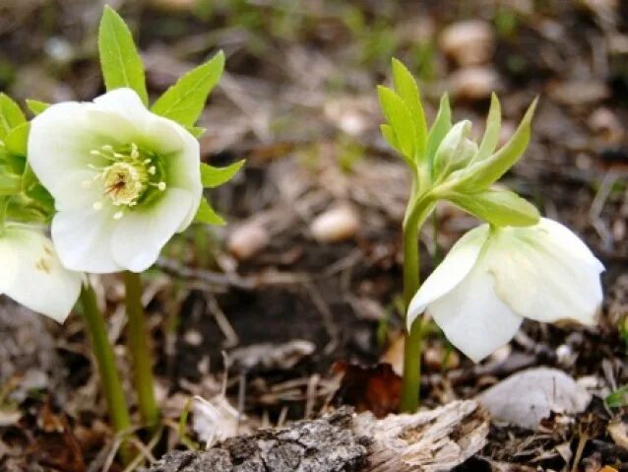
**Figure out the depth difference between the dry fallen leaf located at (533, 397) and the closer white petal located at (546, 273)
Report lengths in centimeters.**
7 centimeters

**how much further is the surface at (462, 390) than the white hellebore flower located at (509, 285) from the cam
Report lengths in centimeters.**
11 centimeters

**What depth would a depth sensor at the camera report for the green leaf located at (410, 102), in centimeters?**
49 centimeters

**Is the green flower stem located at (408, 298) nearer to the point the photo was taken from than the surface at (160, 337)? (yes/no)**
yes

